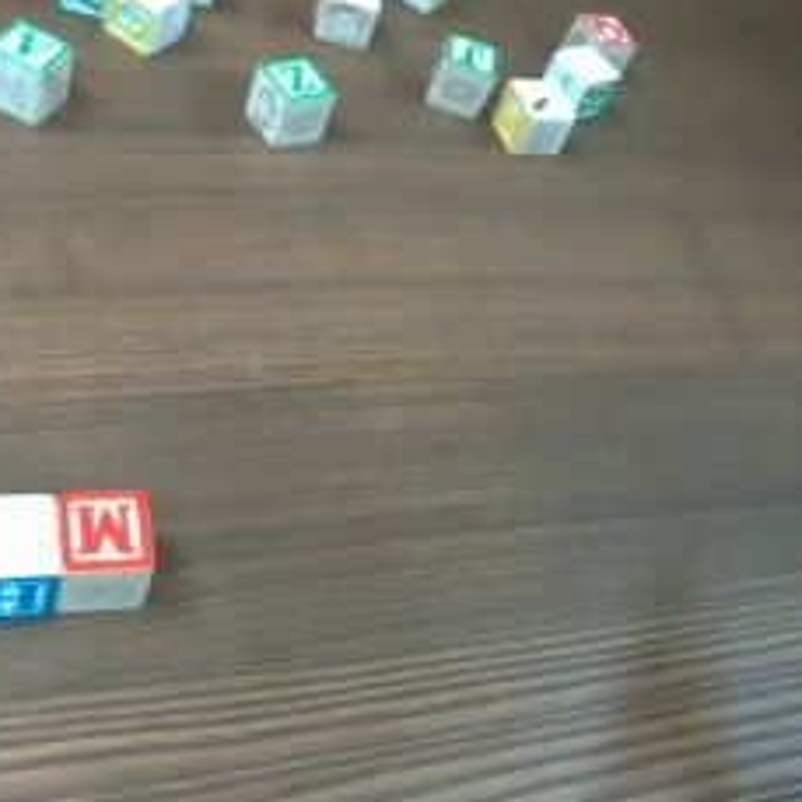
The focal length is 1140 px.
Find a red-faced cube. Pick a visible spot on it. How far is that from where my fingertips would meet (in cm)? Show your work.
Where the fingertips would meet: pixel (393, 796), depth ≈ 9.5 cm
Red-faced cube: pixel (103, 516), depth ≈ 38.1 cm
Forward = object depth − fingertip depth = 38.1 − 9.5 = 28.6 cm
Right of the fingertips ≈ -10.0 cm
Down from the fingertips ≈ 0.7 cm
Total distance = √(forward² + right² + down²) = √(28.6² + (-10.0)² + 0.7²) = 30.3 cm
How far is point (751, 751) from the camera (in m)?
0.443
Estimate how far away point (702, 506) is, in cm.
51.3
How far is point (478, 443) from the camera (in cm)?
49.3
